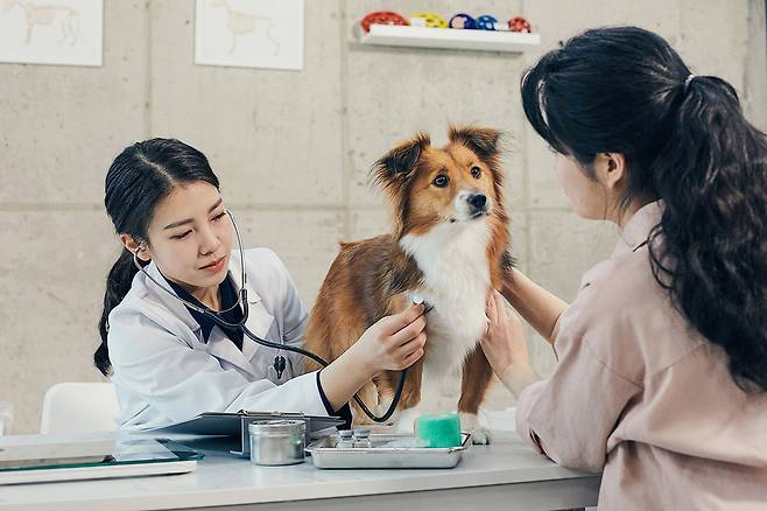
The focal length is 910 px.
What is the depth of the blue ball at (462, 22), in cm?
402.0
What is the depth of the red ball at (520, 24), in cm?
409.4
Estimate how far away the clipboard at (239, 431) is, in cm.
152.7
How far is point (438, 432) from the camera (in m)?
1.400
